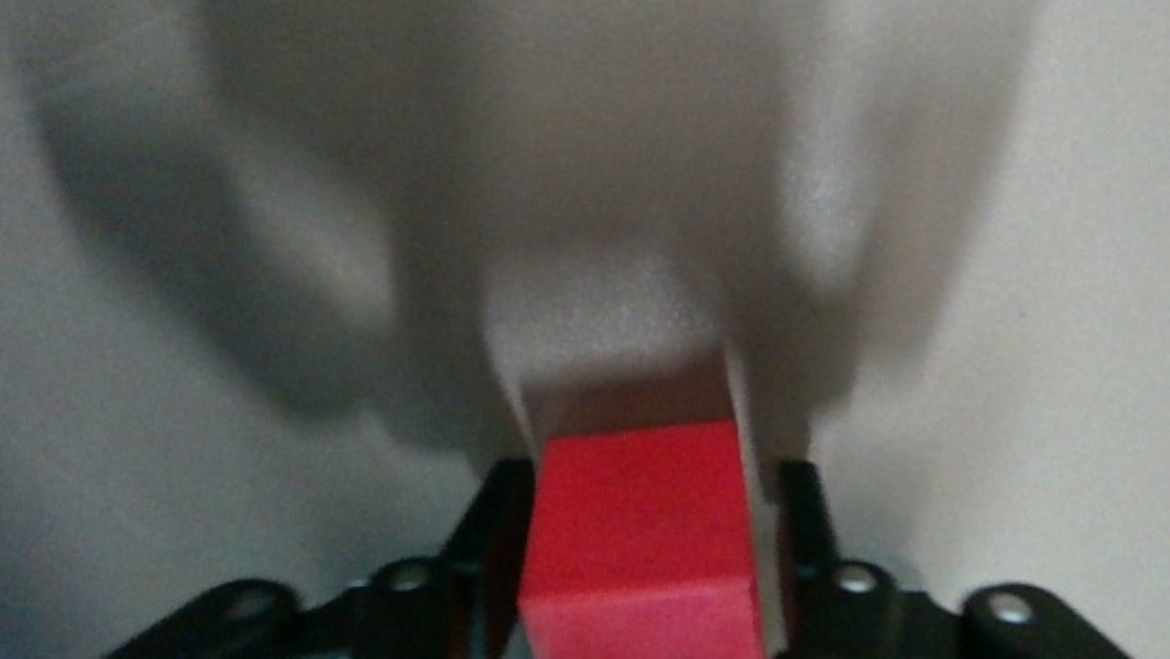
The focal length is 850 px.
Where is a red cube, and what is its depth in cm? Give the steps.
Pixel: (642, 613)
Opposite edges: (522, 595), (753, 570)
Size in the image = √((753 - 522)² + (595 - 570)²) = 232 px
Real size ≈ 3.4 cm
Distance from the camera = focal length × real size / size in the image = 850 × 3.4 / 232 = 12.5 cm
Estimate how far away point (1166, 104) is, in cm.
12.5
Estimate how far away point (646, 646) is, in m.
0.126
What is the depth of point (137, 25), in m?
0.115
